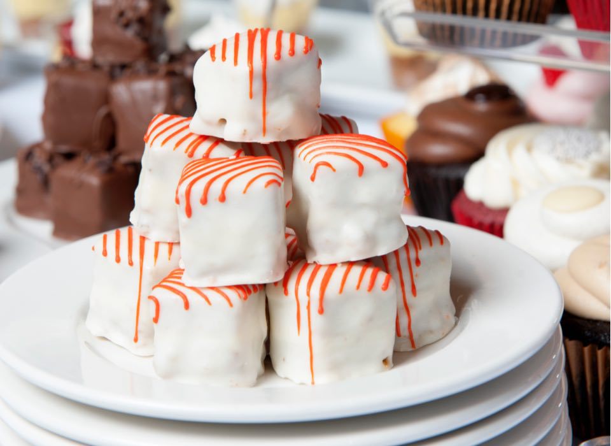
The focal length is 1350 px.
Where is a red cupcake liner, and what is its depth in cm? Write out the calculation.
Pixel: (478, 215)
Opposite edges: (452, 203), (503, 226)
Apparent span = sqrt((503 - 452)^2 + (226 - 203)^2) = 56 px
Physical span: about 2.7 cm
Distance from the camera = focal length * physical span / apparent span = 1350 * 2.7 / 56 = 65.1 cm
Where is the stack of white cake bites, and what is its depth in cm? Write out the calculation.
Pixel: (249, 237)
Opposite edges: (196, 64), (351, 375)
Apparent span = sqrt((351 - 196)^2 + (375 - 64)^2) = 347 px
Physical span: about 11.5 cm
Distance from the camera = focal length * physical span / apparent span = 1350 * 11.5 / 347 = 44.7 cm
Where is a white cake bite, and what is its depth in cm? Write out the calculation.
Pixel: (348, 197)
Opposite edges: (343, 261), (351, 135)
Apparent span = sqrt((351 - 343)^2 + (261 - 135)^2) = 126 px
Physical span: about 4.2 cm
Distance from the camera = focal length * physical span / apparent span = 1350 * 4.2 / 126 = 45.0 cm
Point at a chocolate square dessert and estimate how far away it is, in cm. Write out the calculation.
Pixel: (147, 103)
Opposite edges: (116, 150), (175, 70)
Apparent span = sqrt((175 - 116)^2 + (150 - 70)^2) = 99 px
Physical span: about 5.0 cm
Distance from the camera = focal length * physical span / apparent span = 1350 * 5.0 / 99 = 68.2 cm
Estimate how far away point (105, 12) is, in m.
0.700
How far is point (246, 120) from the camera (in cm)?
45.5
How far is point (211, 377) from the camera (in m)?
0.440
